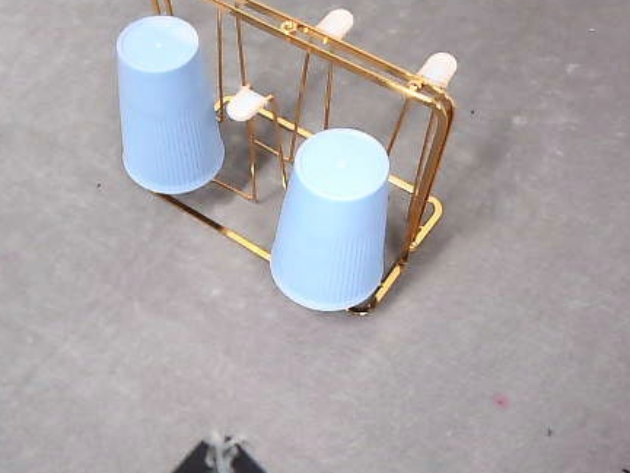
What's the distance from my viewpoint to the blue cup @ column 172, row 142?

~0.470 metres

Tell me how wide the blue cup @ column 172, row 142 is.

~0.066 metres

So how long's the blue cup @ column 172, row 142?

~0.122 metres

